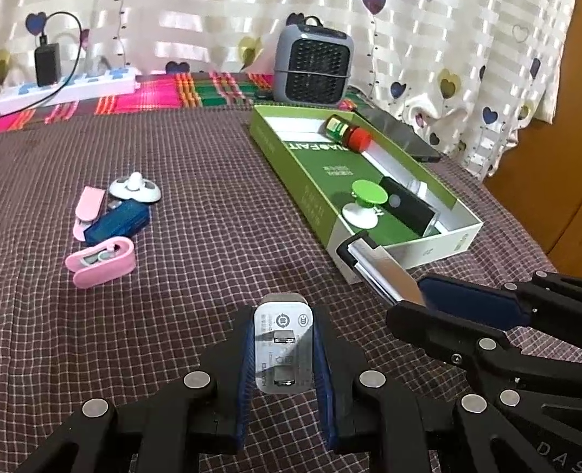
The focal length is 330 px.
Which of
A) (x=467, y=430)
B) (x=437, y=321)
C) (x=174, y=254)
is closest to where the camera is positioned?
(x=467, y=430)

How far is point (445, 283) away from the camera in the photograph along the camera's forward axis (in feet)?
0.478

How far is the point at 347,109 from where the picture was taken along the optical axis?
54.6 centimetres

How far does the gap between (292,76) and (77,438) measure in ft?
1.559

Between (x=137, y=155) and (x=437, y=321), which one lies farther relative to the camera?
(x=137, y=155)

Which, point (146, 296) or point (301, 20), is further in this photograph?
point (301, 20)

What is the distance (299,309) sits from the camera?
4.17 inches

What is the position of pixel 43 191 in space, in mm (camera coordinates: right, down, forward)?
(-226, -40, 243)

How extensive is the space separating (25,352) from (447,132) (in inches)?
36.68

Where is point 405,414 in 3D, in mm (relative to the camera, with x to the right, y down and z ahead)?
(26, 40, 64)

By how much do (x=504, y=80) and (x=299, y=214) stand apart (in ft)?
2.613

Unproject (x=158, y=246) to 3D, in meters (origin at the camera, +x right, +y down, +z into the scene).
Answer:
(-0.095, 0.008, 0.228)

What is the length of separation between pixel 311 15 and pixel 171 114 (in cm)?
34.7

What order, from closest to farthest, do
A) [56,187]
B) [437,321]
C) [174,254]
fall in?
[437,321] < [174,254] < [56,187]

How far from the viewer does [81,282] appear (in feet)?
0.594

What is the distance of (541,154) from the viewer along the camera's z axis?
77.3 cm

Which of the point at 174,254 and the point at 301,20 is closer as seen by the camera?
the point at 174,254

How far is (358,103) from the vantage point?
58.0 cm

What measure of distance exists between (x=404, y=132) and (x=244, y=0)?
1.178ft

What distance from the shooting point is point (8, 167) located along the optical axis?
0.846 ft

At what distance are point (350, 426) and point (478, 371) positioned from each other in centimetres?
5.5

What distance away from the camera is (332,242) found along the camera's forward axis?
247mm

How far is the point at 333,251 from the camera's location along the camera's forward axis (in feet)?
0.813
